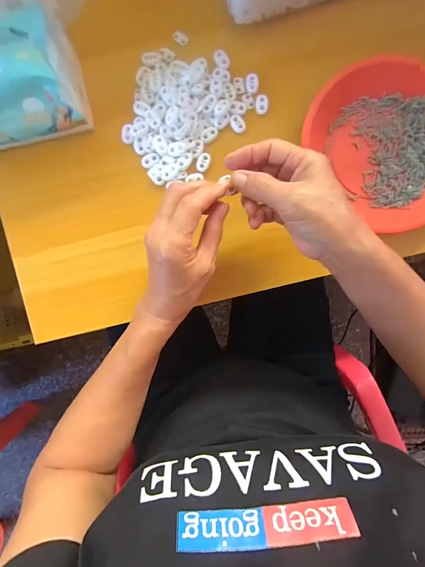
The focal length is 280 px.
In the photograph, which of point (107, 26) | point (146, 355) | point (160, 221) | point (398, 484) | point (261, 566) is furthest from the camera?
point (107, 26)

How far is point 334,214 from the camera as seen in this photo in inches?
9.00

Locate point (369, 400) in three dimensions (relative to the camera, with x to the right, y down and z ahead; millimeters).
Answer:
(227, 170, 402)

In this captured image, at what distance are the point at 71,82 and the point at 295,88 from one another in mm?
276

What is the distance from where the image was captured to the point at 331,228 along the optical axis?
0.754 ft

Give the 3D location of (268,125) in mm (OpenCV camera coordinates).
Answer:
(69, -192, 338)

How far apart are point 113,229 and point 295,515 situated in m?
0.329

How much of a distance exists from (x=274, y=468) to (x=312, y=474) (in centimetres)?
2.6

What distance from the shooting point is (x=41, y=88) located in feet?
0.903

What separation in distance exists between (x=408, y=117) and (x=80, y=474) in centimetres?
53.7

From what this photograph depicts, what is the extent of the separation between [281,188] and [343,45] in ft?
0.880

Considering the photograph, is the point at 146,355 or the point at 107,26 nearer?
the point at 146,355

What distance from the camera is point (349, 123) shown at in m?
0.342

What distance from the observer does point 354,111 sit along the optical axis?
34.0 cm

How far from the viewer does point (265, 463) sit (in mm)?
206

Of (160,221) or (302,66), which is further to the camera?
(302,66)

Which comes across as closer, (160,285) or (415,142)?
(160,285)

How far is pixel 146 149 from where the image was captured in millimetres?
337

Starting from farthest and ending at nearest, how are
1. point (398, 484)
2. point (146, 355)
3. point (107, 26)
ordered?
1. point (107, 26)
2. point (146, 355)
3. point (398, 484)

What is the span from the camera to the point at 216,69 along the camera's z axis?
33.2 centimetres

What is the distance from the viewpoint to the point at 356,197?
345 mm

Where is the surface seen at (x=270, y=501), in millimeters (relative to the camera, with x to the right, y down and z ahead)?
(39, 146, 186)

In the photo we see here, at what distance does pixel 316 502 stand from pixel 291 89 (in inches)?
17.63
